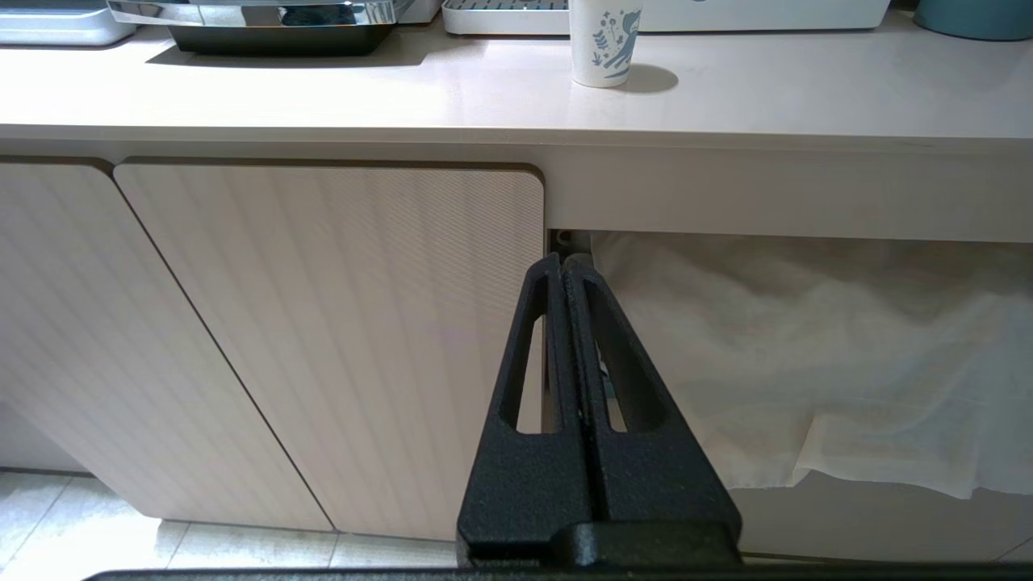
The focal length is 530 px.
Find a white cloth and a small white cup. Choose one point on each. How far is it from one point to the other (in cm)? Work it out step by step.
White cloth: pixel (841, 348), depth ≈ 70.4 cm
Small white cup: pixel (604, 53), depth ≈ 45.8 cm
Difference in the image plane ≈ 45.9 cm
Depth difference = 70.4 - 45.8 = 24.6 cm
Total distance = √(difference in the image plane² + depth difference²) = √(45.9² + 24.6²) = 52.1 cm
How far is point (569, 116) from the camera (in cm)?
44.2
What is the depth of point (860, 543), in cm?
92.0
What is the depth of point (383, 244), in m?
0.51
